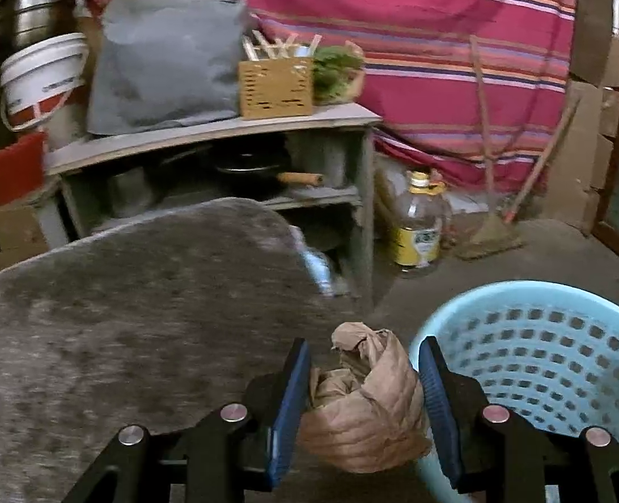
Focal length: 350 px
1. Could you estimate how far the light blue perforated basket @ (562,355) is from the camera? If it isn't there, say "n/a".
approx. 10.8 inches
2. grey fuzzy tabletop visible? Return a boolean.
true
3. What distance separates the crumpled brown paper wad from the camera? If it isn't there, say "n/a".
approx. 3.9 inches
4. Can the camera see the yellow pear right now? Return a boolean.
false
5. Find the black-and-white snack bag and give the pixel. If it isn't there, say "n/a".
n/a
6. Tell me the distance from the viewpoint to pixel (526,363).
approx. 11.7 inches
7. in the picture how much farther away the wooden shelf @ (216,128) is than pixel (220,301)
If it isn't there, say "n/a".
approx. 15.7 inches
